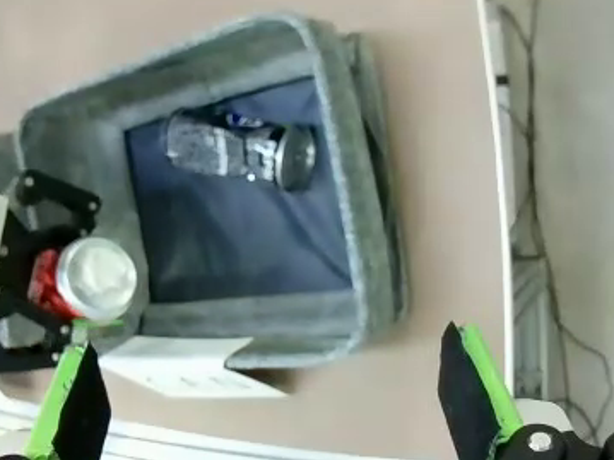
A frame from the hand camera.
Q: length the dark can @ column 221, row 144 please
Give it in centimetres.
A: 11.8 cm.
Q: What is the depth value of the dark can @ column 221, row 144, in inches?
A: 18.3 in.
